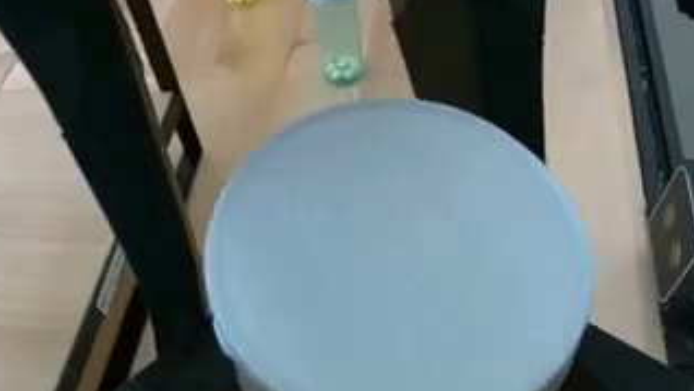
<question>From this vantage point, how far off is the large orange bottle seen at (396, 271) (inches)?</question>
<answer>roughly 3.2 in</answer>
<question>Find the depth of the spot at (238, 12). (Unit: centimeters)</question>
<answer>roughly 44.6 cm</answer>
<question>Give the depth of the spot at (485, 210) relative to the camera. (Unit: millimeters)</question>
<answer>roughly 86 mm</answer>
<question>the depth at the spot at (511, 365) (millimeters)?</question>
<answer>roughly 76 mm</answer>
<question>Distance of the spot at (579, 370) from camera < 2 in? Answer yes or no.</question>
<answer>no</answer>
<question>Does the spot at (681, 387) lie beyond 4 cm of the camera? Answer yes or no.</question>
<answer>yes</answer>
